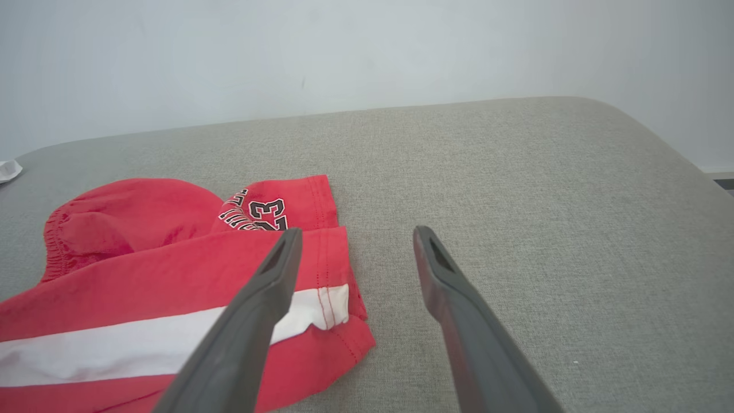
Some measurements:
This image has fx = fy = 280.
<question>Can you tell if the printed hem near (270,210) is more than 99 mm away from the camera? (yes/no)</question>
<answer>yes</answer>
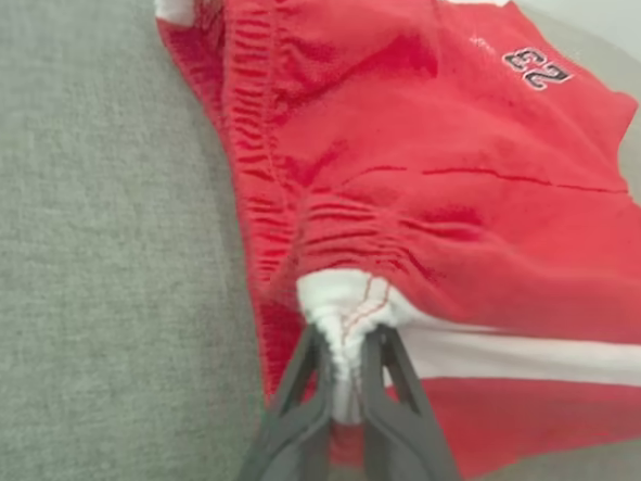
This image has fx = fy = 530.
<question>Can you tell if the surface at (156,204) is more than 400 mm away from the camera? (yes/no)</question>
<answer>no</answer>
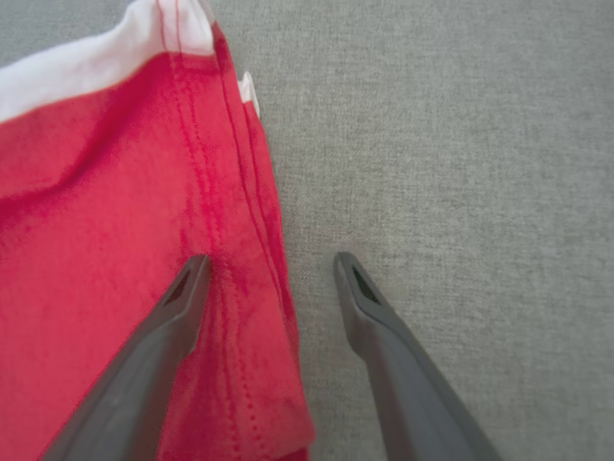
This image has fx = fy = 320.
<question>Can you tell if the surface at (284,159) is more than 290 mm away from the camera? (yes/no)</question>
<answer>no</answer>
